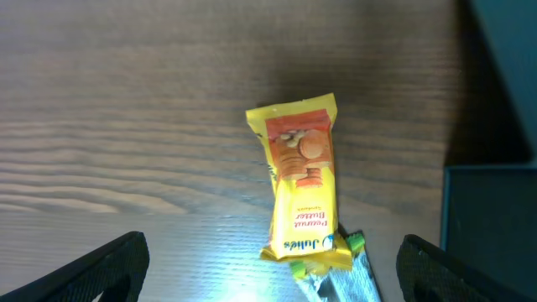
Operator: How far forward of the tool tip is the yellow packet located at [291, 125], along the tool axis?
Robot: About 108 mm.
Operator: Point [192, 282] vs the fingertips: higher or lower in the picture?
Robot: Lower.
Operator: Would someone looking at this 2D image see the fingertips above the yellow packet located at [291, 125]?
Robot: No.
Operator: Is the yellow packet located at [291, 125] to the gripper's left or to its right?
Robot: Right!
